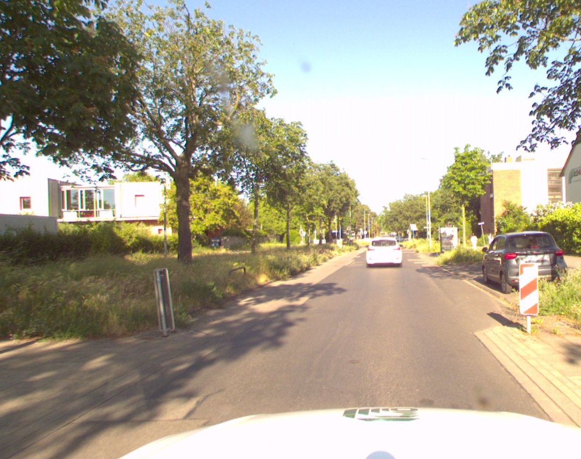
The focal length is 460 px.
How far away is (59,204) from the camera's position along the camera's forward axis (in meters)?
53.6

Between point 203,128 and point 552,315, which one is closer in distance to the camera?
point 552,315

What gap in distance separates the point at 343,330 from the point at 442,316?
222cm

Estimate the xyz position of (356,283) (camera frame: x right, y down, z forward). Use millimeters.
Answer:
(2213, 1738, 14759)

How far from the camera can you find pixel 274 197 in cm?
2797

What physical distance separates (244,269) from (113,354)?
1017 cm

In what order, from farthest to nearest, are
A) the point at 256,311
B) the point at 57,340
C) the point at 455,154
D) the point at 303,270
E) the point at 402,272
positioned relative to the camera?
the point at 455,154, the point at 303,270, the point at 402,272, the point at 256,311, the point at 57,340

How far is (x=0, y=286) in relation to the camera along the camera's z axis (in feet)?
29.9

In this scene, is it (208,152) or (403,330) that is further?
(208,152)

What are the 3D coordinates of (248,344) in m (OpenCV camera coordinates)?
(-0.55, 1.65, 6.87)

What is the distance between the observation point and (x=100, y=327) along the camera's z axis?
8.28 meters

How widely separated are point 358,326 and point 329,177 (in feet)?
137

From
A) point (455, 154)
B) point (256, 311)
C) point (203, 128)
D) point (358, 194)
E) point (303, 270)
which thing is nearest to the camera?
point (256, 311)

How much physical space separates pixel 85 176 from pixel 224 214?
23.3m

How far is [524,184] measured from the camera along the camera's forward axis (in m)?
53.4

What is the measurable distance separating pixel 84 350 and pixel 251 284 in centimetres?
828

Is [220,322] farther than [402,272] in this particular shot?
No

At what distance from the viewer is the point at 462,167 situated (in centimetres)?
2402

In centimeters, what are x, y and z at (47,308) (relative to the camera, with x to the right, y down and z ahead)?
(-376, 125, 816)

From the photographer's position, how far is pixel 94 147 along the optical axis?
989 centimetres

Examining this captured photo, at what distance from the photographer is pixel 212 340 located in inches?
297

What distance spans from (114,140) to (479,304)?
8.27 metres

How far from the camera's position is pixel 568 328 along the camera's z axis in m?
6.08
